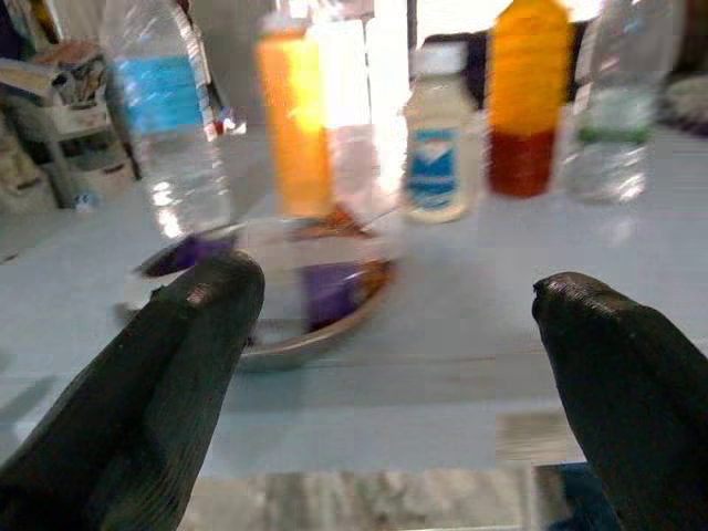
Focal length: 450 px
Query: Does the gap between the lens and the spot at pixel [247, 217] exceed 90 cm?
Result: no
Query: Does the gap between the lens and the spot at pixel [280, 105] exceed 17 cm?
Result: yes
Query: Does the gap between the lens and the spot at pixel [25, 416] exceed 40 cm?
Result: no
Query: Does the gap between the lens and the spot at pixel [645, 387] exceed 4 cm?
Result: yes
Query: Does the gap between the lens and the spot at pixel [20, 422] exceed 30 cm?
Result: no
